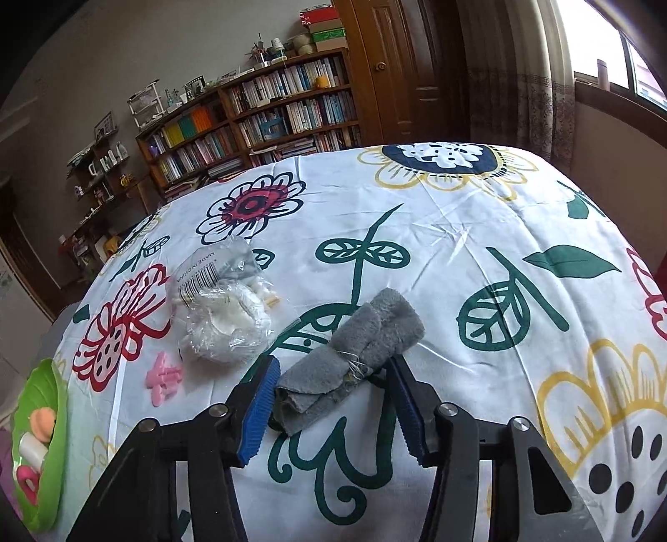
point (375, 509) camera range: 8 centimetres.
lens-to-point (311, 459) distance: 10 centimetres.
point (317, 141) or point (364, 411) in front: Point (364, 411).
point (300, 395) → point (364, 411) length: 3 centimetres.
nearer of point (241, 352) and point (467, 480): Point (467, 480).
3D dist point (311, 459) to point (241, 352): 7 centimetres.
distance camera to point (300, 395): 11 centimetres.
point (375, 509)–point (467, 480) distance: 6 centimetres.
